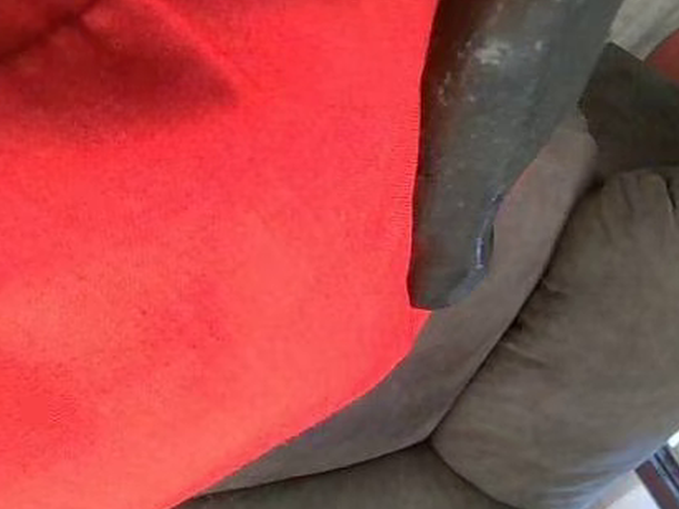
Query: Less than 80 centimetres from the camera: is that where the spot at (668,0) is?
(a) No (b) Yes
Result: a
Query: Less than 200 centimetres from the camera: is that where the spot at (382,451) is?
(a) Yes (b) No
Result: a
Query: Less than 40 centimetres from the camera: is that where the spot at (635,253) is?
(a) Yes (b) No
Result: b
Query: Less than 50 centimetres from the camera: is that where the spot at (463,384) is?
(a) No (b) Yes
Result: a
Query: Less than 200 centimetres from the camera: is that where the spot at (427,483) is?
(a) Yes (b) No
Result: a
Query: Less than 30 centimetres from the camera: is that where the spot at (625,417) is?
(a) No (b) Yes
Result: a
